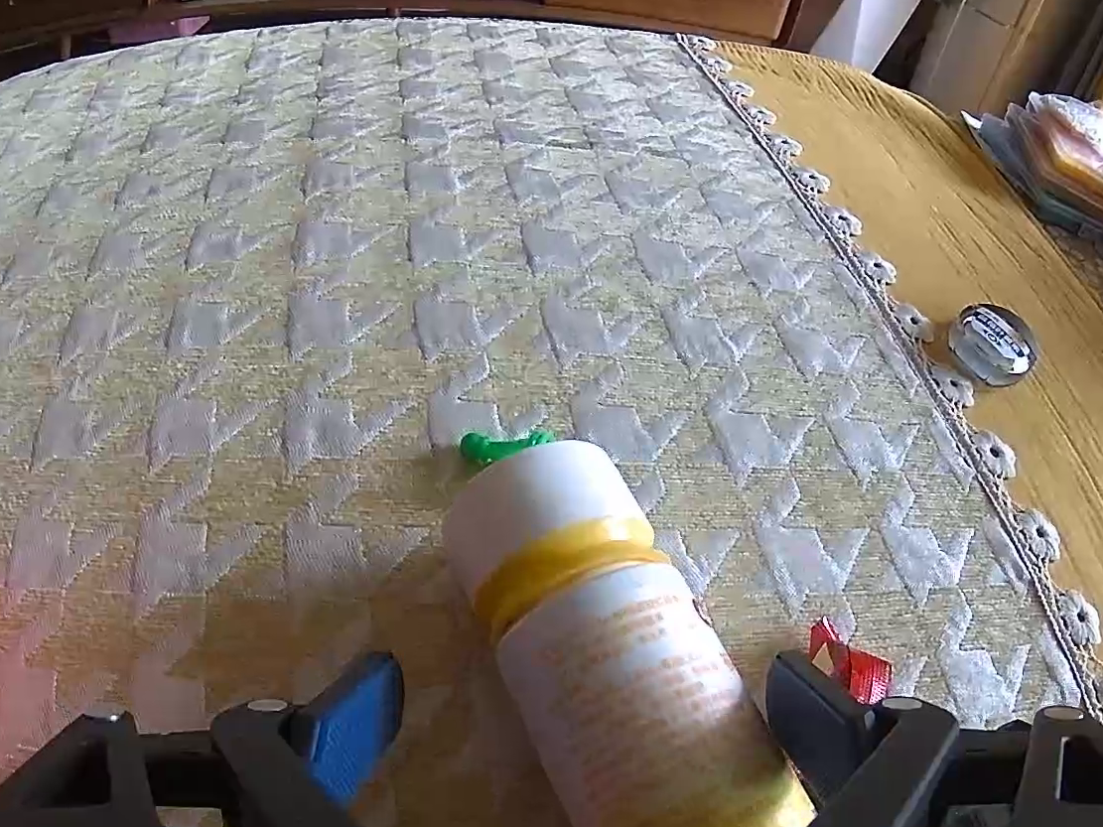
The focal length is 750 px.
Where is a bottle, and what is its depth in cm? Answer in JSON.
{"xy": [663, 763], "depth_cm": 12.4}
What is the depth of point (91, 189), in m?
0.259
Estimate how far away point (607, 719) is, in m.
0.129
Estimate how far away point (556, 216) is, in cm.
28.5
